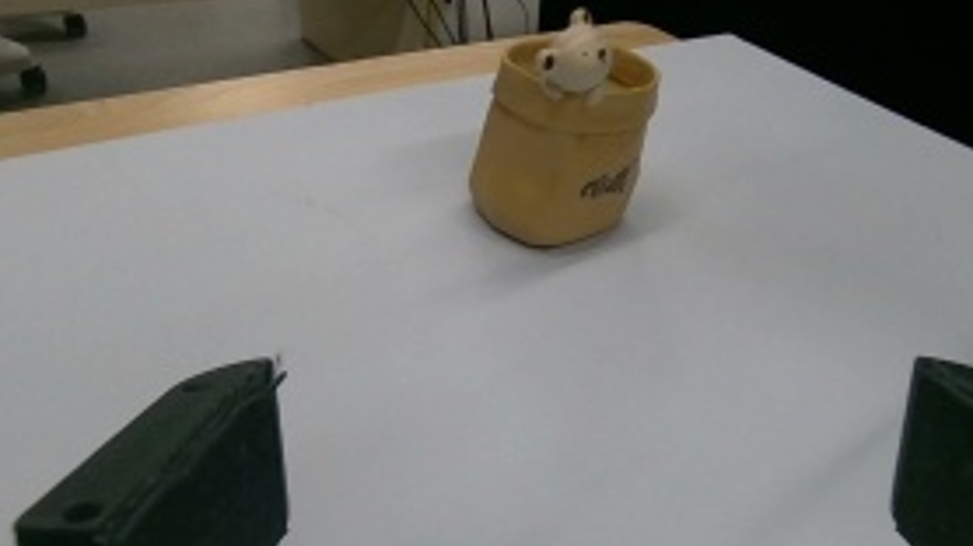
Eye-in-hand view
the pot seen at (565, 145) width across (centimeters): 7
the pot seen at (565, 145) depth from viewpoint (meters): 0.33
